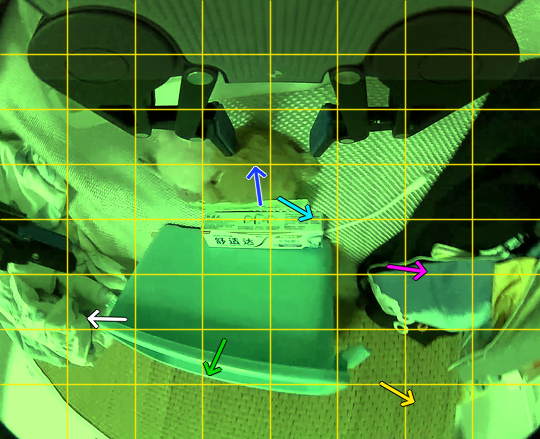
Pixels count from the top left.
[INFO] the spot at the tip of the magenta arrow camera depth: 22 cm
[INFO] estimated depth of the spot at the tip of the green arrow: 30 cm
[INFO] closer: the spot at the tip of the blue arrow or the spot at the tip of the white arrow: The spot at the tip of the blue arrow
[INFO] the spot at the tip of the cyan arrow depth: 24 cm
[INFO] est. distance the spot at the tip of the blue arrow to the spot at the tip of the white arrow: 40 cm
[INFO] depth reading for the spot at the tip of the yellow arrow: 29 cm
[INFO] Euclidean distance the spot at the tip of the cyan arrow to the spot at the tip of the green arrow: 26 cm
